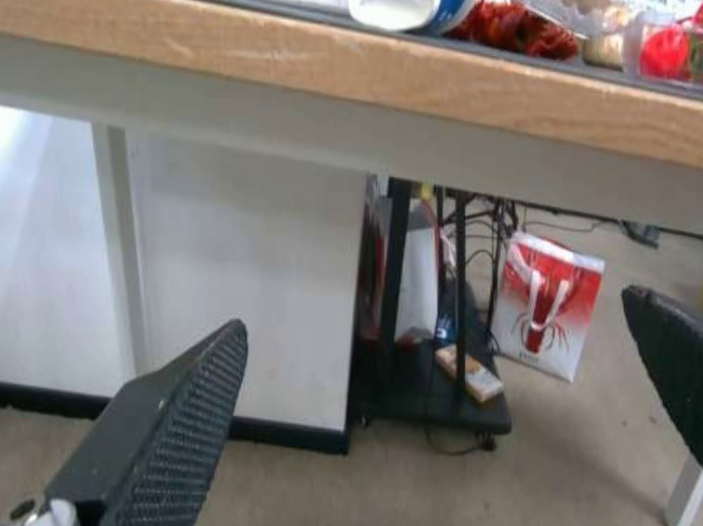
narrower than 0.7 ft, the red-and-white bag?
No.
